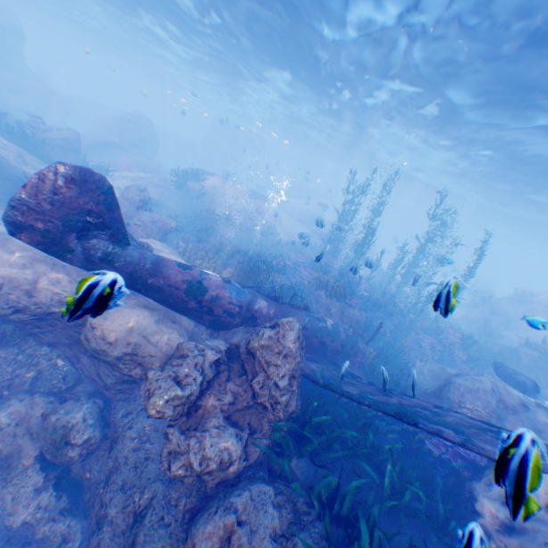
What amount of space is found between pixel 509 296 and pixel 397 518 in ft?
89.5

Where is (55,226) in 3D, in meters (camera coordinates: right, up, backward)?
(-4.21, 0.91, -5.47)

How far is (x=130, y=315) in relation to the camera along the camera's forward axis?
21.0 feet

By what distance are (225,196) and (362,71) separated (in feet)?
39.5

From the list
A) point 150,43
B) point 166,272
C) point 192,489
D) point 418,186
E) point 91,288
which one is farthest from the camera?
point 418,186

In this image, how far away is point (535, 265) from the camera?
73.7m

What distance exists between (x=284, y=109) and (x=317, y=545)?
36.1 m

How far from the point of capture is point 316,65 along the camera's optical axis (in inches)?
745

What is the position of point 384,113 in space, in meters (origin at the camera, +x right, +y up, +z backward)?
(8.32, 12.09, -21.62)

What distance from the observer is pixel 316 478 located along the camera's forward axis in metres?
5.57

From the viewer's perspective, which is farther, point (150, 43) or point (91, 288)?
point (150, 43)

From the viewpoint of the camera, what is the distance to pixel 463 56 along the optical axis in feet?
40.7

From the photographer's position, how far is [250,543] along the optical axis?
163 inches

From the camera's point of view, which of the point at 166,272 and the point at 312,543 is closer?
the point at 312,543

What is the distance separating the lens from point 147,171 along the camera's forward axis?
83.9 ft

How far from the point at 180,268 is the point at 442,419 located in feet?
21.6

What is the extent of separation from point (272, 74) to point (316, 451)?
2688cm

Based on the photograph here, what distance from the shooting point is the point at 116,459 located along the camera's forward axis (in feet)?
20.3

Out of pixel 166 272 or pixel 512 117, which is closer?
pixel 166 272

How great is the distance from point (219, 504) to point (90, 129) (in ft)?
111

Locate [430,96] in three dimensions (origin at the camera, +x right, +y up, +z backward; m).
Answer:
(8.99, 10.24, -16.59)

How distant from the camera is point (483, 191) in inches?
1206

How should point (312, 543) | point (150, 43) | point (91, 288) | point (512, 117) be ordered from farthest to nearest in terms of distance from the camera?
point (150, 43), point (512, 117), point (312, 543), point (91, 288)
